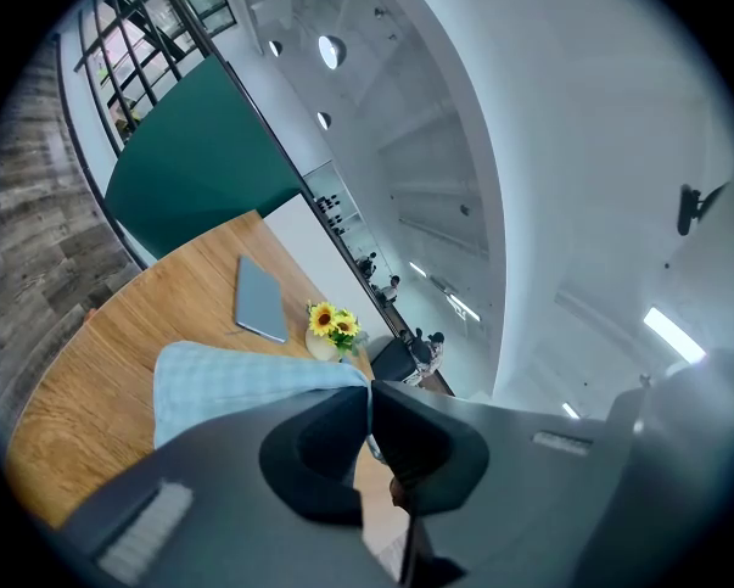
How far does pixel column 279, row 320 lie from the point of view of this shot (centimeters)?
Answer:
45 cm.
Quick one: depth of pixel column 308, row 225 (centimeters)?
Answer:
77 cm.
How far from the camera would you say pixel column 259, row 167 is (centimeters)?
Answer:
59 cm.
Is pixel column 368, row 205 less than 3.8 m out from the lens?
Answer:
No.
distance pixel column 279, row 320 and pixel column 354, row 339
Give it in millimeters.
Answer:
233 mm.
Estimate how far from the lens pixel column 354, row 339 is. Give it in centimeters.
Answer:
57 cm.
